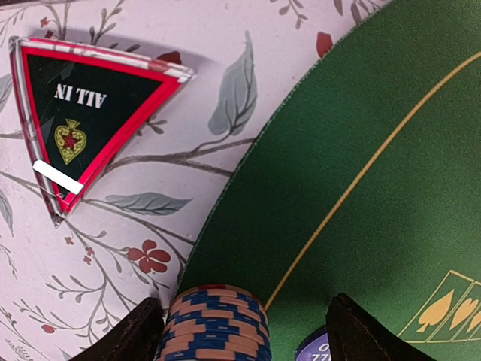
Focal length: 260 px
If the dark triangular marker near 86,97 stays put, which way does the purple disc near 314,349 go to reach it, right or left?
Left.

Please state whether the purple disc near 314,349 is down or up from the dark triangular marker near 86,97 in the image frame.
Down.

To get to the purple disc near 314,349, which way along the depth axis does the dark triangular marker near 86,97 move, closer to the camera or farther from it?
Farther.

